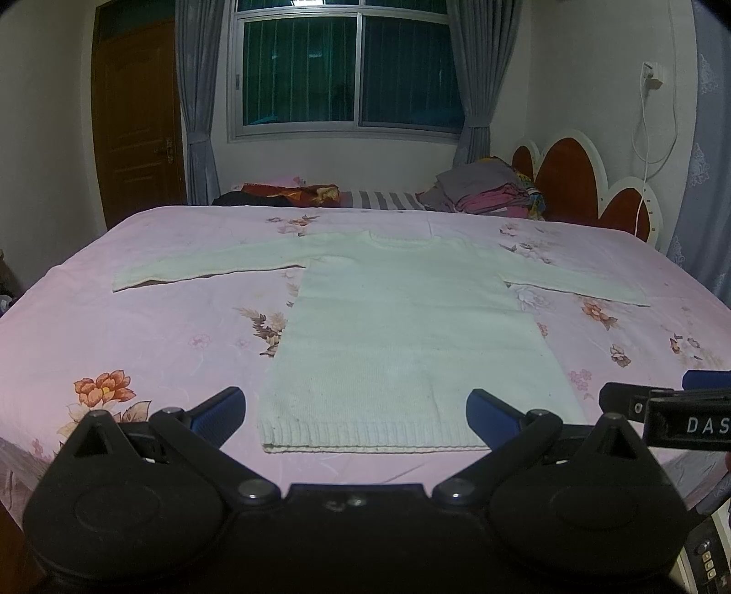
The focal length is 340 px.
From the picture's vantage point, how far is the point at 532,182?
5.492ft

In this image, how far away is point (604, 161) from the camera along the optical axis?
47.05 inches

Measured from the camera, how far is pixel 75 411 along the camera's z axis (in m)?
0.263

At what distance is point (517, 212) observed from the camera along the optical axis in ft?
5.146

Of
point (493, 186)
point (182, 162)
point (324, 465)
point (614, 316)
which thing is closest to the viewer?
point (324, 465)

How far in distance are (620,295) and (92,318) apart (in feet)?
3.215

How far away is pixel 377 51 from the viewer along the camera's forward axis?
1.735 m

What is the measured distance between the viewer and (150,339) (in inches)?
15.34

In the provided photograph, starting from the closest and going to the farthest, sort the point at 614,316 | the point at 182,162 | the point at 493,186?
the point at 614,316
the point at 493,186
the point at 182,162

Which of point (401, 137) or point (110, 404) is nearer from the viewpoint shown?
point (110, 404)

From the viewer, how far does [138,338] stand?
1.278 feet

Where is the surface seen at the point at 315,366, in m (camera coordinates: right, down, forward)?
(-0.048, 0.062, 0.373)

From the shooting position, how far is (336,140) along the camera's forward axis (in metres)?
2.010

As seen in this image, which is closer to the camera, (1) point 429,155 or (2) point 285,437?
(2) point 285,437

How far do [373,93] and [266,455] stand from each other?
2242 millimetres

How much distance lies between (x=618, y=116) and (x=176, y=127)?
2.551 metres

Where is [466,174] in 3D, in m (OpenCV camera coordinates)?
(0.629, -0.799, 1.825)

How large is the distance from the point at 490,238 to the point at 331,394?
616mm

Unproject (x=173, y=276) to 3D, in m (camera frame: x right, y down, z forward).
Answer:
(-0.327, -0.059, 0.533)

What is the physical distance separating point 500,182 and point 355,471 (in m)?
1.762

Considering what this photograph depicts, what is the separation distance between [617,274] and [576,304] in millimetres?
282

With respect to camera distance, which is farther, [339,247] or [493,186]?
[493,186]

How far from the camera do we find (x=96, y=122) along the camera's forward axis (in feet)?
5.438
